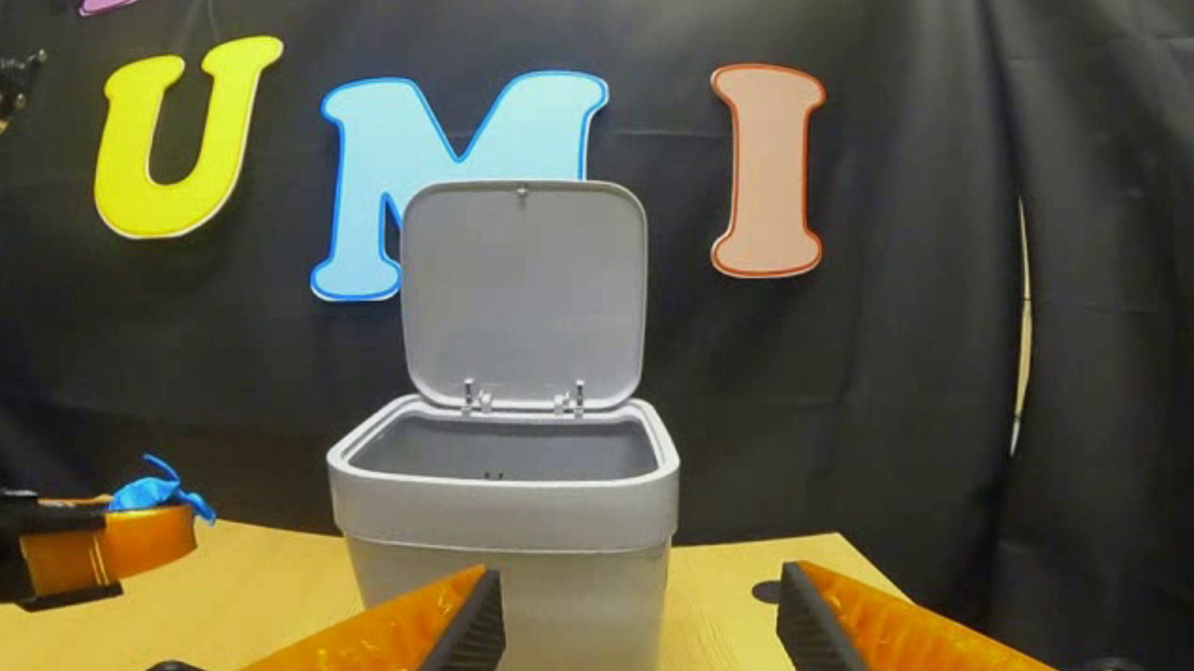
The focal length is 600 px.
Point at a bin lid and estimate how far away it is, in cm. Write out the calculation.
Pixel: (519, 249)
Edge pixels: (401, 296), (644, 296)
Size in the image = 644 − 401 = 243 px
Actual size ≈ 19.1 cm
Distance from the camera = focal length × actual size / size in the image = 600 × 19.1 / 243 = 47.2 cm
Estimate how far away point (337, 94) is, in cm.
60.3
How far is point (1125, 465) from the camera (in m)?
0.497
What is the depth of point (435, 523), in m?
0.287
